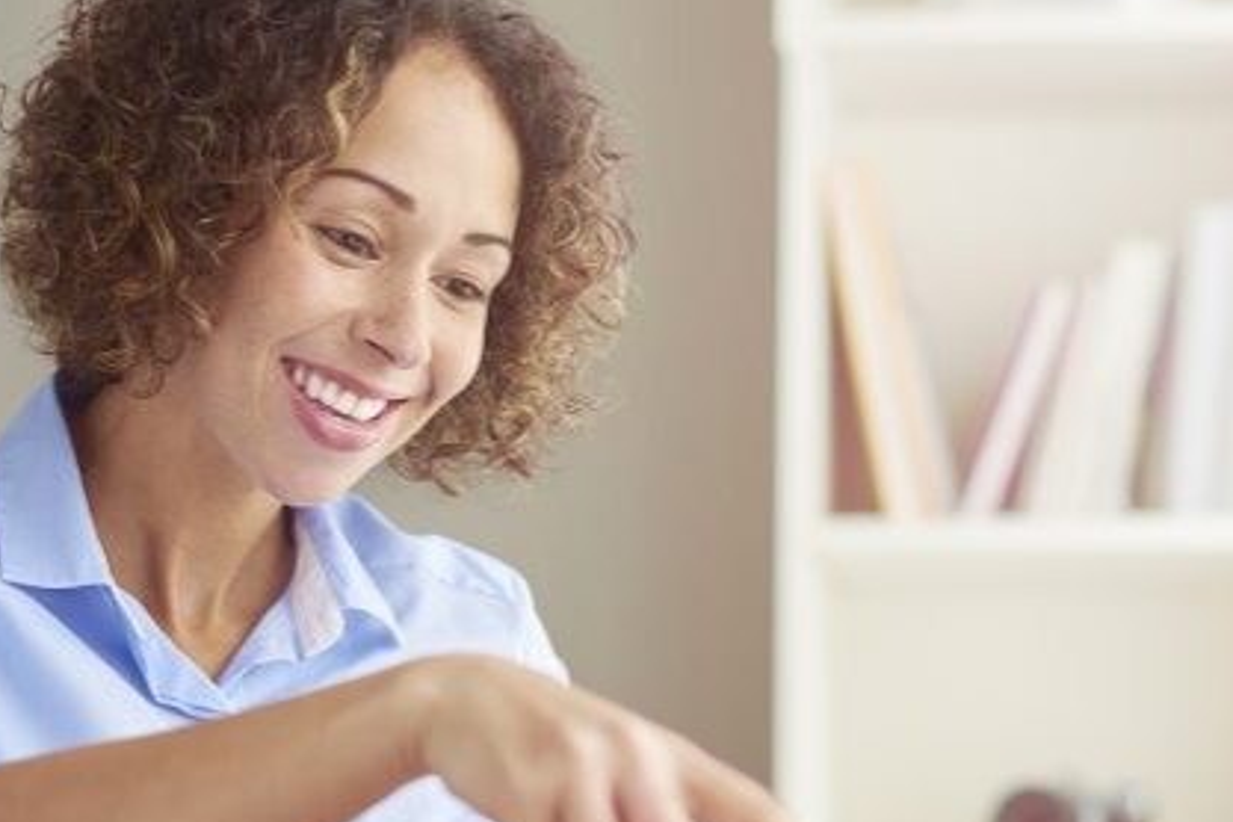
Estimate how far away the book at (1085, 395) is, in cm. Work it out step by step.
Endpoints: (1125, 241), (1069, 517)
Actual size: about 25.2 cm
Size in the image = sqrt((1125 - 1069)^2 + (517 - 241)^2) = 282 px
Focal length: about 3120 px
Depth = focal length * actual size / size in the image = 3120 * 25.2 / 282 = 278.8 cm
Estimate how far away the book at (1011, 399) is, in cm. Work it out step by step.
Endpoints: (1063, 280), (977, 520)
Actual size: about 22.8 cm
Size in the image = sqrt((1063 - 977)^2 + (520 - 280)^2) = 255 px
Depth = focal length * actual size / size in the image = 3120 * 22.8 / 255 = 279.0 cm
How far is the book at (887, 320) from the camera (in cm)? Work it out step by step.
Endpoints: (845, 164), (918, 521)
Actual size: about 32.4 cm
Size in the image = sqrt((918 - 845)^2 + (521 - 164)^2) = 364 px
Depth = focal length * actual size / size in the image = 3120 * 32.4 / 364 = 277.7 cm
